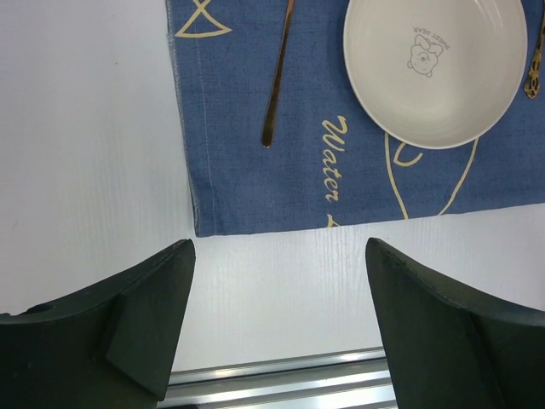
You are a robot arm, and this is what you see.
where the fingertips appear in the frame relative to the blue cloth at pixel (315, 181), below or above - Below
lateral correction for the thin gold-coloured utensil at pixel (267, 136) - Left
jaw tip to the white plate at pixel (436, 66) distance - 303 mm
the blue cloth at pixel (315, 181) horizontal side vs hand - Right
